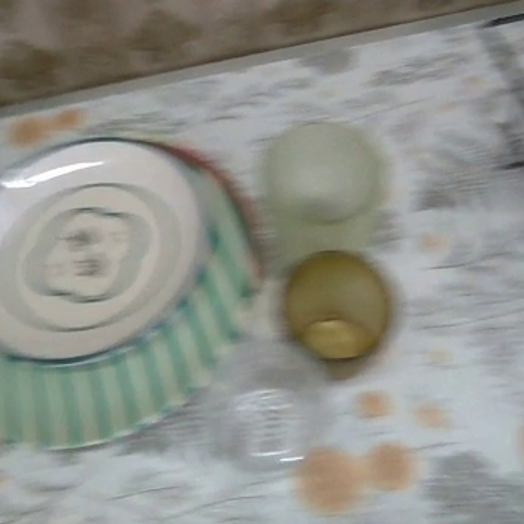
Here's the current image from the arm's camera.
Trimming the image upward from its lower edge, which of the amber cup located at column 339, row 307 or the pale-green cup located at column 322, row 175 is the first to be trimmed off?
The amber cup.
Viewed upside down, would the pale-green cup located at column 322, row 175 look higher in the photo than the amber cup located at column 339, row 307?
No.
